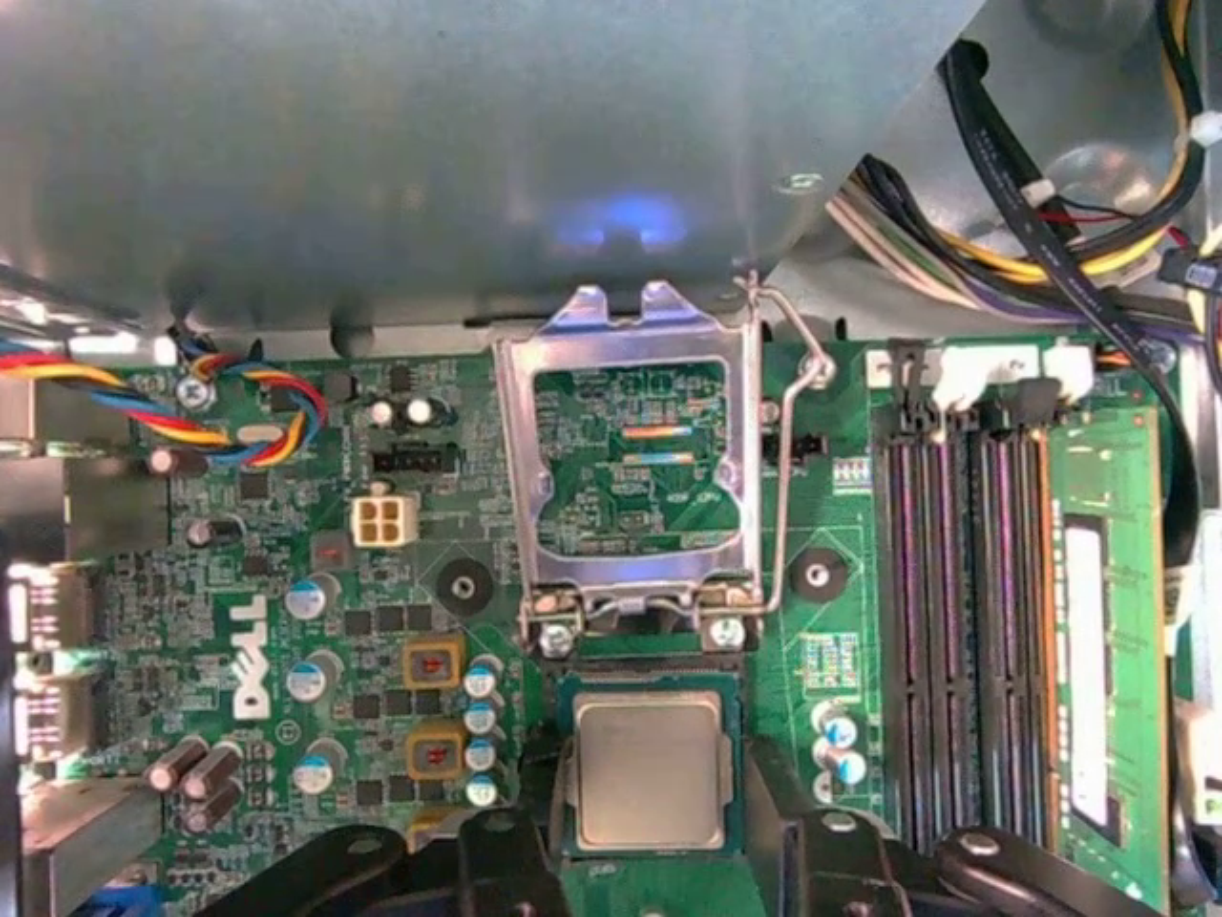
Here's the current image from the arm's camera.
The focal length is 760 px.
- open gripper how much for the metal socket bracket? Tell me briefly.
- The metal socket bracket has a width of 48 millimetres.
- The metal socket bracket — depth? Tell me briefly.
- The depth of the metal socket bracket is 137 millimetres.
